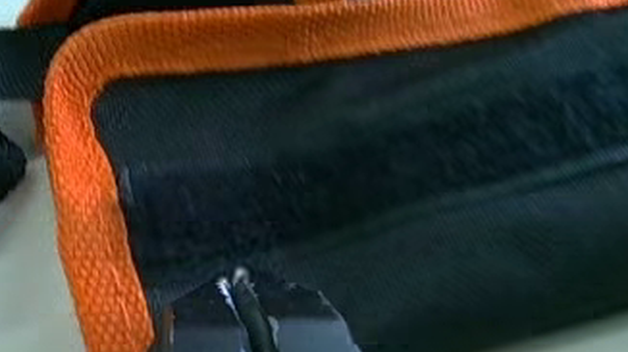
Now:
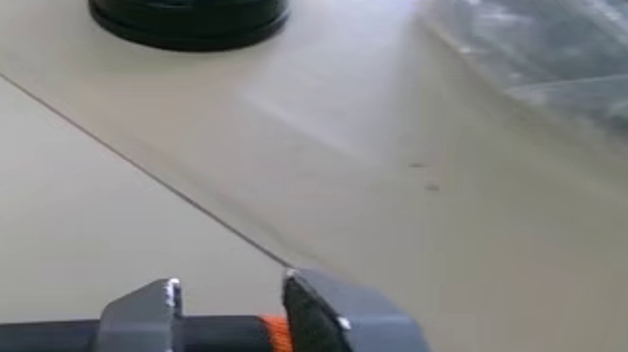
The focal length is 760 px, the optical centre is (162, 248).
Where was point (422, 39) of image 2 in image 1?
out of view
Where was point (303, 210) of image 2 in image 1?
out of view
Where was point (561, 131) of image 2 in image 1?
out of view
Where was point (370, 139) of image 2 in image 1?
out of view
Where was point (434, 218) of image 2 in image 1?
out of view
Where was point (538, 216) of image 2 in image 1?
out of view
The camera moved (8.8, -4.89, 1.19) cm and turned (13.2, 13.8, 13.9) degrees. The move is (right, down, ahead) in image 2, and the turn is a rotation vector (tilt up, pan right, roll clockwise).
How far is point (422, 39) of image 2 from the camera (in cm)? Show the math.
In image 1: out of view, so can't triangulate
Estimated depth ≈ 30.7 cm
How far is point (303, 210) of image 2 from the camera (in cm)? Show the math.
In image 1: out of view, so can't triangulate
Estimated depth ≈ 21.8 cm
